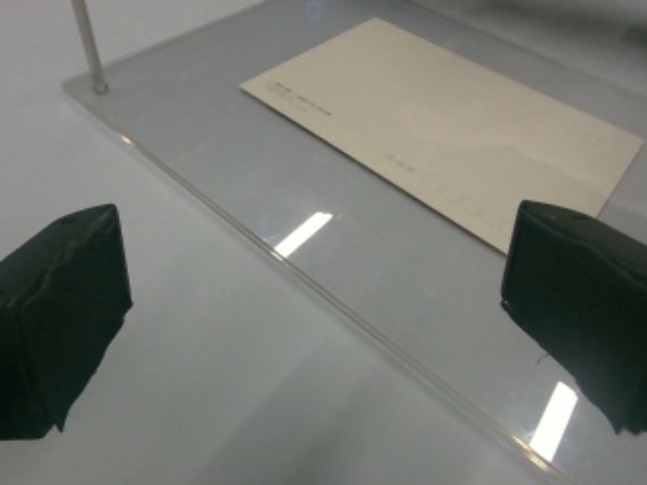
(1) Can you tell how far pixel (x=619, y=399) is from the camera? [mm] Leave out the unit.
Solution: 71
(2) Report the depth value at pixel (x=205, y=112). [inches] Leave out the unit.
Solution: 8.8
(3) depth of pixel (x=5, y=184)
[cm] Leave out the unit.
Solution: 17.6
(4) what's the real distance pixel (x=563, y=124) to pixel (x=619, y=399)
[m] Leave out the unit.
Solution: 0.221
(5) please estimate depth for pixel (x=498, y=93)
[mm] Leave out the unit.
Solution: 267
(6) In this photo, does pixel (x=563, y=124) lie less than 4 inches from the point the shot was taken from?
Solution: no
